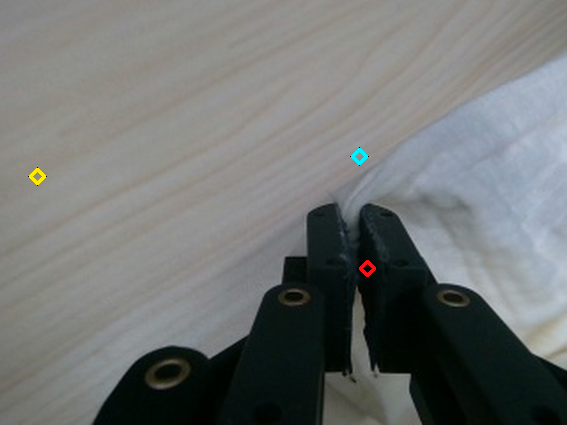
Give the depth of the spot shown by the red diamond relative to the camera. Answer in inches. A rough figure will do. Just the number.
4
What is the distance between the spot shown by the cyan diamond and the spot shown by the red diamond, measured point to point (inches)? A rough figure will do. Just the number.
4
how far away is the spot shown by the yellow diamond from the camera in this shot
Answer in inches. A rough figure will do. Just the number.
7
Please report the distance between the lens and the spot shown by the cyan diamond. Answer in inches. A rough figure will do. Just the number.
7
